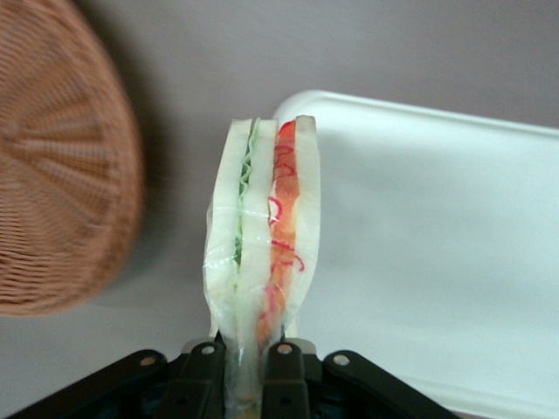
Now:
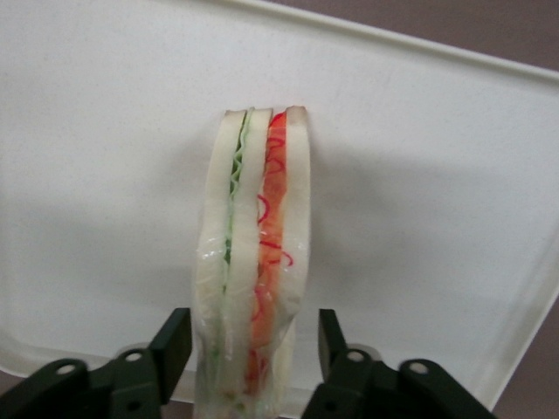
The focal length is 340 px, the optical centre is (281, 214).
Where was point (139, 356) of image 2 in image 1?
on the gripper
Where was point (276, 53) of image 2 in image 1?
[505, 150]
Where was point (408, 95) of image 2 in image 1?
out of view
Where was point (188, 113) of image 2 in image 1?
[430, 192]
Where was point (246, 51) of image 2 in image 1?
[482, 150]
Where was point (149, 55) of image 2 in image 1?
[410, 155]
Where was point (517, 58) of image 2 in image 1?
out of view
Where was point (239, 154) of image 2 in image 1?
moved
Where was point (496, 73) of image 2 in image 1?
out of view
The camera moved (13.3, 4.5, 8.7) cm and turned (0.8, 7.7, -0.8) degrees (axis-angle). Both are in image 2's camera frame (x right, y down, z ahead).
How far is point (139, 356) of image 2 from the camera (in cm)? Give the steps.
Match in image 1: it moves with the camera, so can't triangulate
Estimated depth ≈ 11.3 cm
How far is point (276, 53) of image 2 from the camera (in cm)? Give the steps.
Match in image 1: (505, 150)
Lens distortion: small
With the camera's turn undone = (505, 150) rotated by (-0.8, -7.7, 0.8) degrees = (445, 162)
Shift in x = 445 - 276 = 169 px
Pixels from centre = 445 - 281 = 164 px
Depth = (focal length * move right - pixels from centre * move ahead) / shift = (340 * 13.3 - 164 * 8.7) / 169 = (4522 - 1426.8) / 169 = 3095.2 / 169 = 18.3 cm
